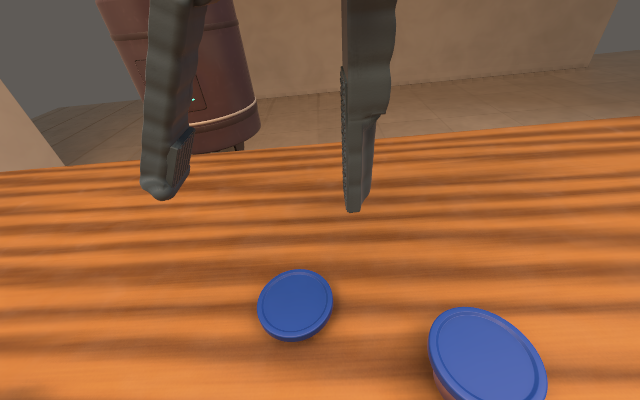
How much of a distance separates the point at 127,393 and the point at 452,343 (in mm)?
281

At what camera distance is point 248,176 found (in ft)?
1.737

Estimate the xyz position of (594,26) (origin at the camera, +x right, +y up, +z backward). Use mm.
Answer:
(3365, 2127, -3285)

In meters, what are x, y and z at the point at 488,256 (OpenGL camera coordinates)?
(0.202, -0.068, -0.322)

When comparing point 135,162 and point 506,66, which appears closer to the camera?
point 135,162

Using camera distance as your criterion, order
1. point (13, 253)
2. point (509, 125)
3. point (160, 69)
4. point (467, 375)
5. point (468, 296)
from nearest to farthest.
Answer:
1. point (160, 69)
2. point (467, 375)
3. point (468, 296)
4. point (13, 253)
5. point (509, 125)

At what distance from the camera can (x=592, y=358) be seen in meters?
0.227

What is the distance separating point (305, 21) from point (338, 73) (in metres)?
0.718

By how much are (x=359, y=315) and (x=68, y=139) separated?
4234 mm

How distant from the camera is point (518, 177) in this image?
1.457 ft

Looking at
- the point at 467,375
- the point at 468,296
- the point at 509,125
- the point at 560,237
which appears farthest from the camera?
the point at 509,125

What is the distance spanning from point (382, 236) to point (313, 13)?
363.2 centimetres

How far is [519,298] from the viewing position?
0.276m

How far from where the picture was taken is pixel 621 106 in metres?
2.460

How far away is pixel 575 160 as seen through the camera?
46.9 centimetres

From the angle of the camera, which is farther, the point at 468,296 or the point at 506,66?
the point at 506,66

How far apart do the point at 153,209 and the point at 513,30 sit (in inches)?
174.57

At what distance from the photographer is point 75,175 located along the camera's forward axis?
0.605m

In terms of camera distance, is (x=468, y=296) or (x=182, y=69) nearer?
(x=182, y=69)

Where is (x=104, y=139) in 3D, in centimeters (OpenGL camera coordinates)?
(-244.0, 68.5, -303.5)

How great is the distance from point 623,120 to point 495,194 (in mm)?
442

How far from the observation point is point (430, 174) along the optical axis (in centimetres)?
47.6

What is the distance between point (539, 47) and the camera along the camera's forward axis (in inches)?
134.51
